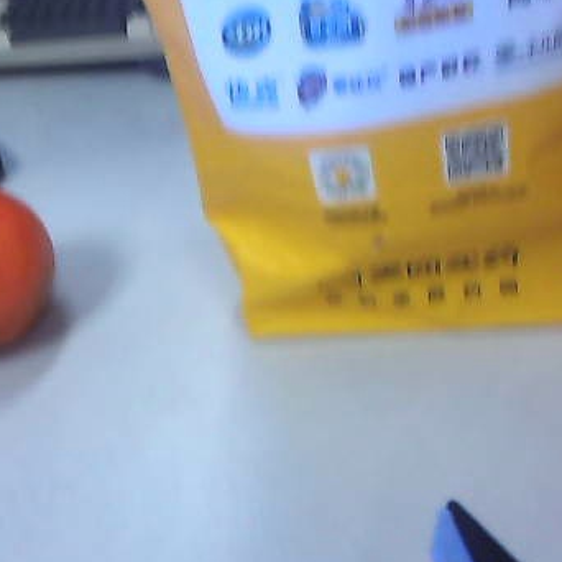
how much sideways and how much vertical for the gripper to target the bag at x=408, y=79
In m, please. Positive means left and down.
(-0.06, +0.00)

Ignoring left-right and up-down, how far ahead of the fingers along the approach axis is the bag at x=408, y=79? In m, please.
0.15

